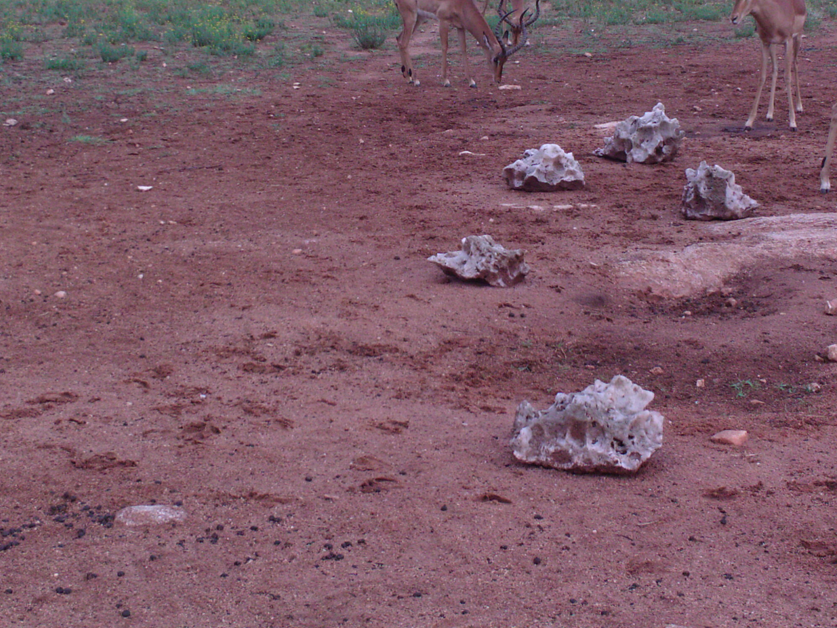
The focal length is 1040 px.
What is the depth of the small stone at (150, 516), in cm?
337.9
